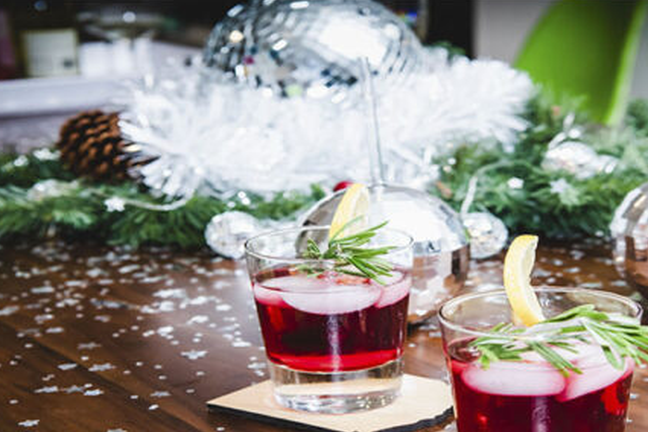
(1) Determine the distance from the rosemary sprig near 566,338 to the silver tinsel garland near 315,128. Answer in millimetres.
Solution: 576 mm
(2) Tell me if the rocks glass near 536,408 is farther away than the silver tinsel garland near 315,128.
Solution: No
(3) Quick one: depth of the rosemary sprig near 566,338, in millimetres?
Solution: 712 mm
